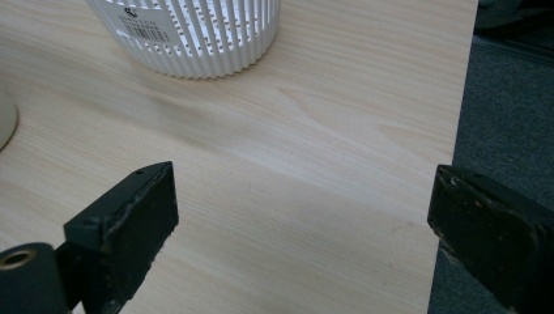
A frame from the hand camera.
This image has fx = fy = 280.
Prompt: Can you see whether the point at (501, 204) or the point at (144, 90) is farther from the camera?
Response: point at (144, 90)

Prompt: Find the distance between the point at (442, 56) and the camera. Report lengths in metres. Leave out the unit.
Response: 0.259

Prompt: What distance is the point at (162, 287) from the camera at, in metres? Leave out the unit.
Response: 0.180

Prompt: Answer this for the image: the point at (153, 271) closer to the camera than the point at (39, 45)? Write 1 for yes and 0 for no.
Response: 1

